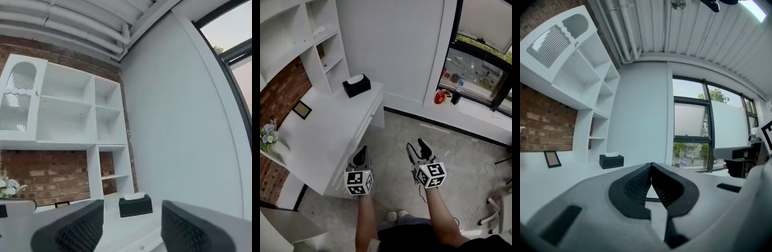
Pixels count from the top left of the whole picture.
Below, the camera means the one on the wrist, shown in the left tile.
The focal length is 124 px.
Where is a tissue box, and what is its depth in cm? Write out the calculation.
Pixel: (137, 207)
Edge pixels: (118, 207), (151, 202)
Apparent size = sqrt((151 - 118)^2 + (207 - 202)^2) = 33 px
Physical size: about 20.0 cm
Distance from the camera = focal length * physical size / apparent size = 124 * 20.0 / 33 = 75.2 cm
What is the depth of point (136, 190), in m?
1.360
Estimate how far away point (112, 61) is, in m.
1.697
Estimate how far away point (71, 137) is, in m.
1.018
